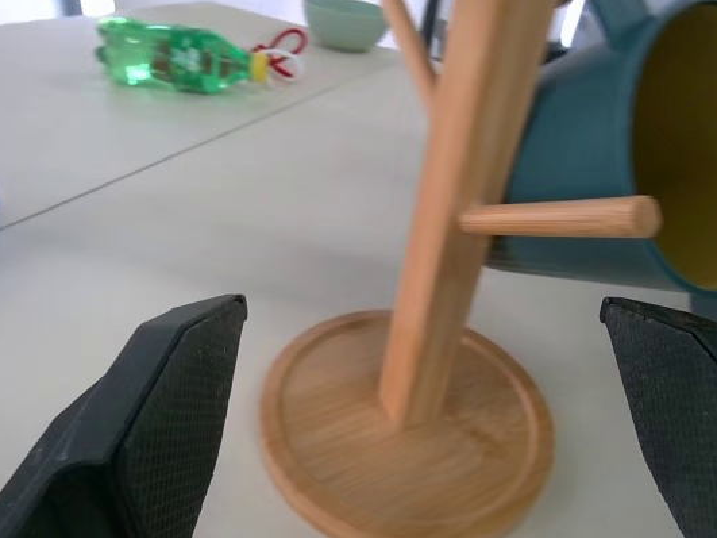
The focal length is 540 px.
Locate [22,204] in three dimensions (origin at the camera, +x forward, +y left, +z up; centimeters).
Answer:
(33.5, 20.6, 4.0)

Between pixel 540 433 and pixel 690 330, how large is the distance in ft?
0.527

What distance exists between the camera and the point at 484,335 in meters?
0.285

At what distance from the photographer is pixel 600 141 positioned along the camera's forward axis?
0.425ft

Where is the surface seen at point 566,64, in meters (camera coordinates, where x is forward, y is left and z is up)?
(0.156, -0.062, 0.061)

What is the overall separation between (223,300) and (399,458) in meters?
0.135

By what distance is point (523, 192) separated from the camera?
15.6cm

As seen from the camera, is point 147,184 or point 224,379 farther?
point 147,184

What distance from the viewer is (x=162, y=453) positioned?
68mm

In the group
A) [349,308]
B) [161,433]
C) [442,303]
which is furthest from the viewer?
[349,308]

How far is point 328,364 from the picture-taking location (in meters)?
0.240

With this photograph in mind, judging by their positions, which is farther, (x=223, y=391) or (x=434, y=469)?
(x=434, y=469)

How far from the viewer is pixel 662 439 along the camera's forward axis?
8.0 cm

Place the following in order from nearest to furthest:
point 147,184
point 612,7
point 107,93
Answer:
point 612,7, point 147,184, point 107,93

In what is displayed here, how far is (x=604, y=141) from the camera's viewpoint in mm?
129

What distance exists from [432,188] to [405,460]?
0.353ft

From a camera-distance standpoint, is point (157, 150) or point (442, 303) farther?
point (157, 150)

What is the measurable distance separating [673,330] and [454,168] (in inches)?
3.31

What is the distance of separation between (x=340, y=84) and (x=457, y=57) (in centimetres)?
49.6

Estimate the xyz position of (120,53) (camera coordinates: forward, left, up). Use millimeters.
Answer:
(498, 218, 199)

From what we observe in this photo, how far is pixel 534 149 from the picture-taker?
0.495ft

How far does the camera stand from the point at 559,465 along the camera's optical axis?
22.3cm

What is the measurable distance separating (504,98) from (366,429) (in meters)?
0.136
